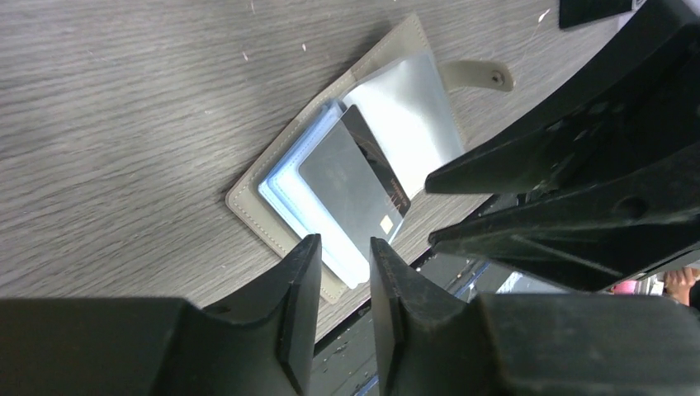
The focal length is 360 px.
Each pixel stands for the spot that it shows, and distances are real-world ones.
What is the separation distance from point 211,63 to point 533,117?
5.82 inches

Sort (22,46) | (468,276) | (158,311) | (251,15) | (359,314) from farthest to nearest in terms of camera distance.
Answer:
(468,276)
(359,314)
(251,15)
(22,46)
(158,311)

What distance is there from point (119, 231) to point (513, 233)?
16.5 cm

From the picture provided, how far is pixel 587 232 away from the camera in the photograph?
0.153 metres

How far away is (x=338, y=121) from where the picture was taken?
192 millimetres

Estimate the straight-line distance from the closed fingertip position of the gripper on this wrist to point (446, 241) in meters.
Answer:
0.051

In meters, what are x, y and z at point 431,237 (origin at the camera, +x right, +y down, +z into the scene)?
(0.040, 0.019, 0.174)

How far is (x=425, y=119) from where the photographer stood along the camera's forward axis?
0.243m

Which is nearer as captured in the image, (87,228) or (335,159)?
(87,228)

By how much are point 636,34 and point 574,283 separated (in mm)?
109

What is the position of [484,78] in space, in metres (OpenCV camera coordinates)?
(0.087, -0.077, 0.228)

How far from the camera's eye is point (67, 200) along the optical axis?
13.2 centimetres

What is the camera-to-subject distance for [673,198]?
113 millimetres

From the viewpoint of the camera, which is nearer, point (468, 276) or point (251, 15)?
point (251, 15)

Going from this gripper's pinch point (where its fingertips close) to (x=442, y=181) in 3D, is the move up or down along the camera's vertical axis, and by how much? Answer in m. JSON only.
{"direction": "up", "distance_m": 0.028}

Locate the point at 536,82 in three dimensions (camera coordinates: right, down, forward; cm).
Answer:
(20.4, -12.8, 38.7)

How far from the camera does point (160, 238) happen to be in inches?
6.15

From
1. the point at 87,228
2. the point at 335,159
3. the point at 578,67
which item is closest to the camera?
the point at 87,228

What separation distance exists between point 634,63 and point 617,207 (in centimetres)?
5.7

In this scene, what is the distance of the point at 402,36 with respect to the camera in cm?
21.5

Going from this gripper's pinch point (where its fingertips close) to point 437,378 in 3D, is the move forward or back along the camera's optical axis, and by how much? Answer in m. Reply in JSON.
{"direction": "back", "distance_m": 0.098}

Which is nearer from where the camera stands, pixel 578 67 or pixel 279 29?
pixel 279 29

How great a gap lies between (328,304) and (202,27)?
0.170m

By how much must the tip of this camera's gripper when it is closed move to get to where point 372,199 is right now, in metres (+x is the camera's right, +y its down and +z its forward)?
(0.017, -0.018, 0.067)

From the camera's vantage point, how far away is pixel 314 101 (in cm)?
19.5

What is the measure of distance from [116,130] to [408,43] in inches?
6.58

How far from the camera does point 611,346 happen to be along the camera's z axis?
0.031 m
